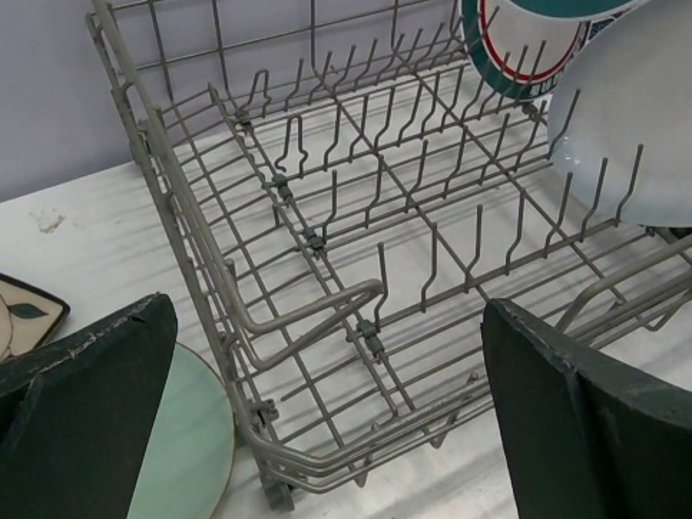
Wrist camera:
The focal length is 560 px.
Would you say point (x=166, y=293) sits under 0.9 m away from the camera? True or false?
True
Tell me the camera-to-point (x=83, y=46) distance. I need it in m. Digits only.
0.52
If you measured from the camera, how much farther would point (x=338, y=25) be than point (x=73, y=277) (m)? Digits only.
0.11
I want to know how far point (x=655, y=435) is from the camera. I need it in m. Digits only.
0.07
